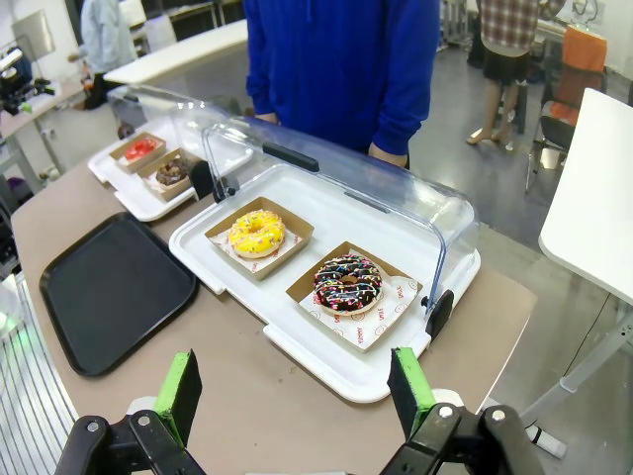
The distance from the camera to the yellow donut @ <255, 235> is 56.9 centimeters.
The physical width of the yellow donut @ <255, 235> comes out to 8.9 centimeters.
